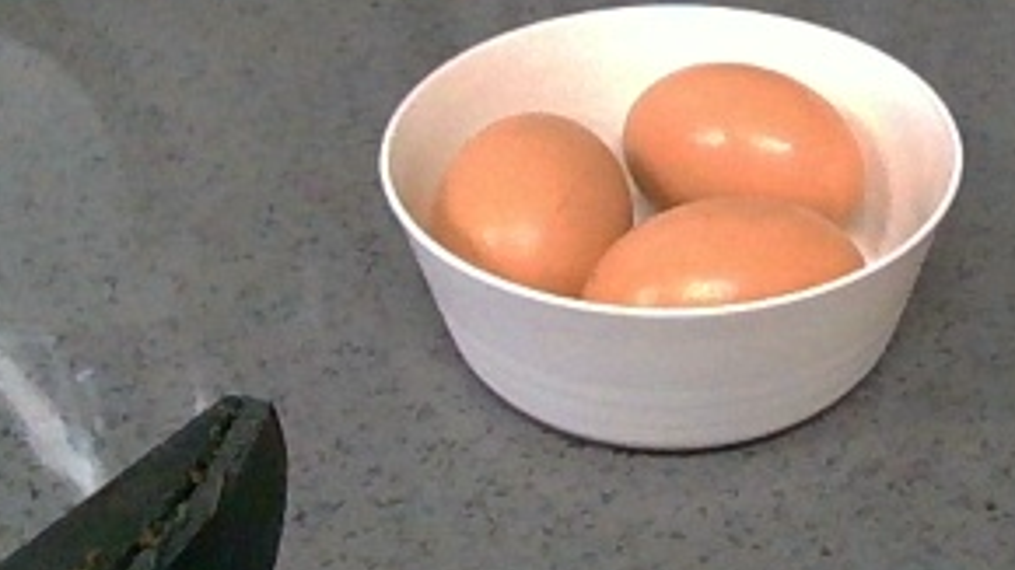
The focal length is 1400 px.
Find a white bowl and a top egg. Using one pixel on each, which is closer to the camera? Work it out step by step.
White bowl: at (607, 375), depth ~ 25.1 cm
Top egg: at (722, 131), depth ~ 30.4 cm
Comparison: 25.1 < 30.4
Closer to the camera: white bowl
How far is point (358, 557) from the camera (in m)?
0.251
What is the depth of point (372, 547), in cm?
25.2
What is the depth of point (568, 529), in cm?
25.7
